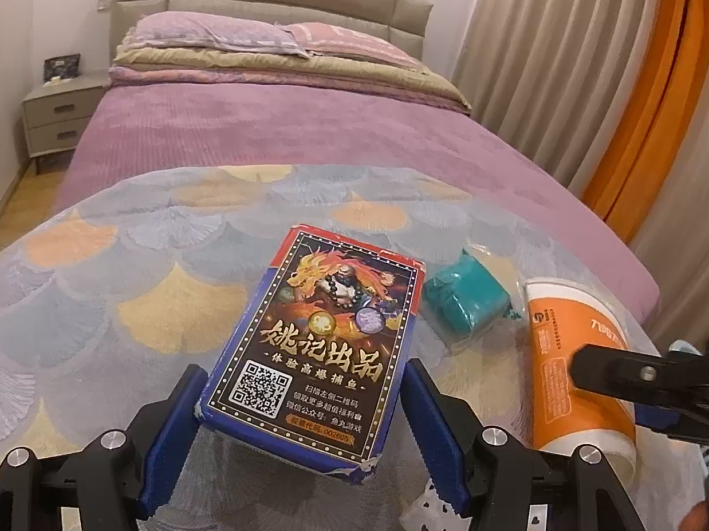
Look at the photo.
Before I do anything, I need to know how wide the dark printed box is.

Approximately 5.8 cm.

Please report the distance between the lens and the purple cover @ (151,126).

Approximately 75.4 cm.

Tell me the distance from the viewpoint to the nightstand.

Approximately 126.7 cm.

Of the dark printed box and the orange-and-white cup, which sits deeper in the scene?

The orange-and-white cup.

